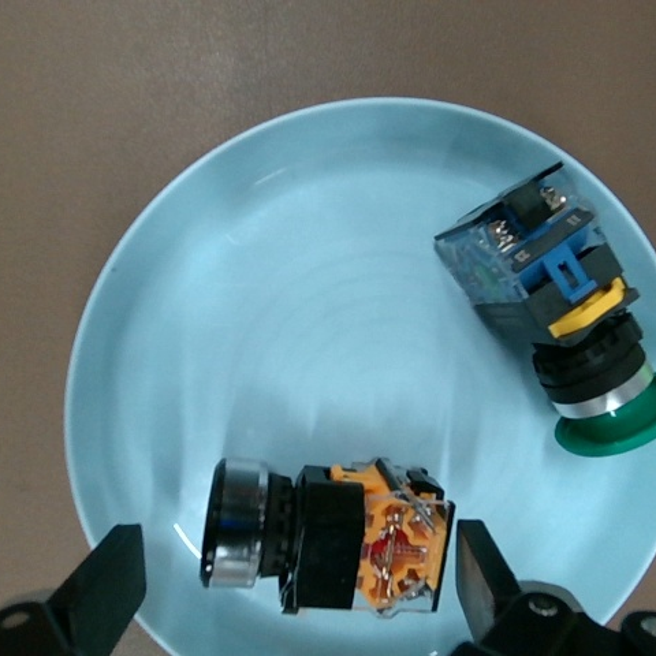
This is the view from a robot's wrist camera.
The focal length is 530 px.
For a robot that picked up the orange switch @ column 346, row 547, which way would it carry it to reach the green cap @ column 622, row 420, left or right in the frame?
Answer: Right
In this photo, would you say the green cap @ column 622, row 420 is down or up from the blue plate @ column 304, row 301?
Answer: Down
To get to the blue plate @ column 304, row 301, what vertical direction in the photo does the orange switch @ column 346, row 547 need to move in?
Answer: Up
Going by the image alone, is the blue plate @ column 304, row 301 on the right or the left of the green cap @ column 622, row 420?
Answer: Left
